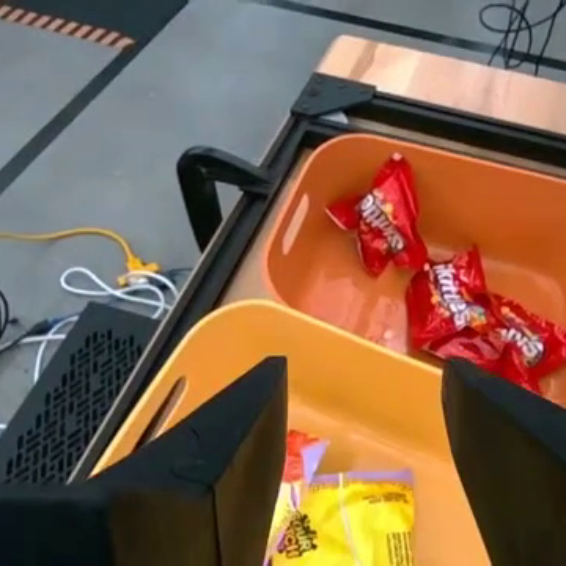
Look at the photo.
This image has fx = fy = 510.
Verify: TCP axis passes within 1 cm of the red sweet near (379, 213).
nope
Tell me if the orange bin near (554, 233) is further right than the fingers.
yep
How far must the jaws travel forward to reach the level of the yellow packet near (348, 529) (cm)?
9.9 cm
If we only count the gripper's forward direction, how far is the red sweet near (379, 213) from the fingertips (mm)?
239 mm
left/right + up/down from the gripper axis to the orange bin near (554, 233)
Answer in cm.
right: 14.0 cm / down: 2.7 cm
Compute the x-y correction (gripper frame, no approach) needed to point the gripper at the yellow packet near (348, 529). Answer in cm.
left: 0.1 cm / down: 14.2 cm
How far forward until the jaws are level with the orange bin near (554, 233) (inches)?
9.4 in
